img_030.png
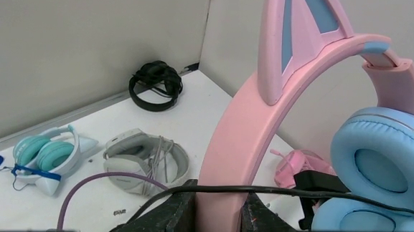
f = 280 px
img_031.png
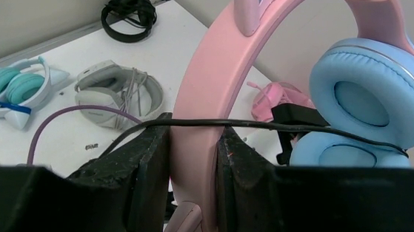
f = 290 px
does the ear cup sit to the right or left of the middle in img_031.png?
Left
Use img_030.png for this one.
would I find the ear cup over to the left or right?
Left
